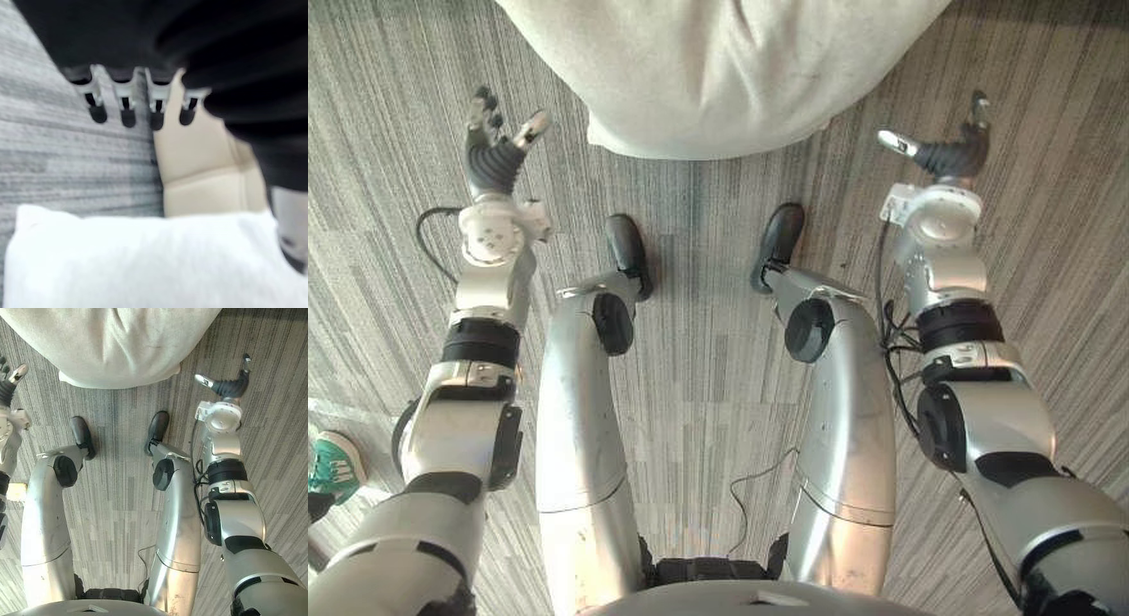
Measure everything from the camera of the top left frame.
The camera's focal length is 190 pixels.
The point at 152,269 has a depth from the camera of 10cm.
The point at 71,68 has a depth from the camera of 8cm.
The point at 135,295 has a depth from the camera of 10cm.
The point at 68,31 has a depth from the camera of 6cm.
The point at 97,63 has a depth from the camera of 8cm.
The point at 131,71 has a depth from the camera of 10cm.
